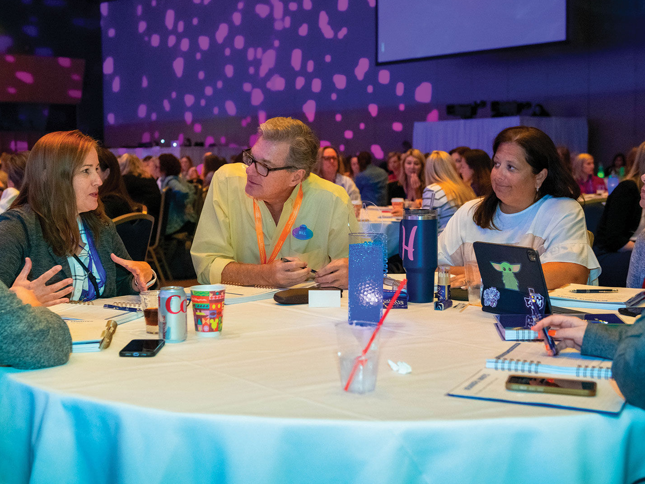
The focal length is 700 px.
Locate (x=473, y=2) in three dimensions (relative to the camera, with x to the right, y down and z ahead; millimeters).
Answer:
(2091, -3334, 9815)

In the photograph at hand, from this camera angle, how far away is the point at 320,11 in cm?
1196

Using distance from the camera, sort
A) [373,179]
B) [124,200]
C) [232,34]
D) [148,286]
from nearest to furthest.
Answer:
[148,286]
[124,200]
[373,179]
[232,34]

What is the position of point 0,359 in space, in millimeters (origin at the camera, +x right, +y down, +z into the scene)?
(-625, 228, 1316)

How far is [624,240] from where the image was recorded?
4623 mm

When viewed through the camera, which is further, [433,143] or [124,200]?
[433,143]

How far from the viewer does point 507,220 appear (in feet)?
8.63

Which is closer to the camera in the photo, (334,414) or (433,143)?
(334,414)

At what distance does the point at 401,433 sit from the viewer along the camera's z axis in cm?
107

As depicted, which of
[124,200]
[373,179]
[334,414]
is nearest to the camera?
[334,414]

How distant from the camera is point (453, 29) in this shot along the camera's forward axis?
10045 millimetres

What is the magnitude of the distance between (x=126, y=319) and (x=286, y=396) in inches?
30.8

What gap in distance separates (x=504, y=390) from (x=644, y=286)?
168 cm

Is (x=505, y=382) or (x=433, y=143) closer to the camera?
(x=505, y=382)

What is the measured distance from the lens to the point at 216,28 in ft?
44.1

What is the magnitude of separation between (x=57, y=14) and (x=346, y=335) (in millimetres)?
15462

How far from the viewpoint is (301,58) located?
12253 millimetres

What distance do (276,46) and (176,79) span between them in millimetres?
2711

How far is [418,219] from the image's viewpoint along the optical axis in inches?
79.7

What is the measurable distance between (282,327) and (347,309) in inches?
11.8

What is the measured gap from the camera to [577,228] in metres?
2.49

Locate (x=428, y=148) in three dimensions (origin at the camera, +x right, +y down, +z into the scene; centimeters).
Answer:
(150, -133, 997)

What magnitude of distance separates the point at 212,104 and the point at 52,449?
42.4 feet
